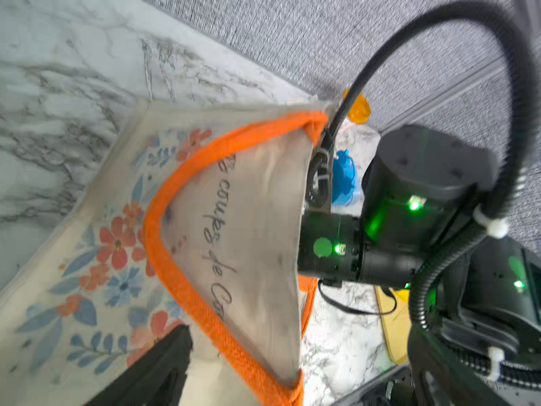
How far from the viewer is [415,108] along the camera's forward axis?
76.9 cm

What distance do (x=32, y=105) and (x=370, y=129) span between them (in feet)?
2.719

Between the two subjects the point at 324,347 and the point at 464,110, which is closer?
the point at 324,347

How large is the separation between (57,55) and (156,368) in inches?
17.12

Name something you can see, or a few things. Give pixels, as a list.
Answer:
- floral cloth (103, 274)
- orange handle (187, 288)

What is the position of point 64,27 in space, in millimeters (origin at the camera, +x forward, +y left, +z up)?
(360, 287, 232)

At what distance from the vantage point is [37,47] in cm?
33.5

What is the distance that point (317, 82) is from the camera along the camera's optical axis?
2.175ft

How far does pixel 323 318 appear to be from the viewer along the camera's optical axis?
45.3 centimetres

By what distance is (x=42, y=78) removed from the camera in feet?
1.076

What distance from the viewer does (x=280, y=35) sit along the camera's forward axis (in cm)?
53.7

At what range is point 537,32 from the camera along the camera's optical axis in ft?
1.662

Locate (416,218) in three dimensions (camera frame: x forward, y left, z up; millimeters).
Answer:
(110, -76, -7)

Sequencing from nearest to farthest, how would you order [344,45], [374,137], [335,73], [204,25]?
[204,25] < [344,45] < [335,73] < [374,137]

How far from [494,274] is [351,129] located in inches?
26.17

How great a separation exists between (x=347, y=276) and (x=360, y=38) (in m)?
0.607

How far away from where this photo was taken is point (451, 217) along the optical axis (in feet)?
0.354

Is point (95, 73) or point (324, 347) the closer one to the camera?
point (95, 73)
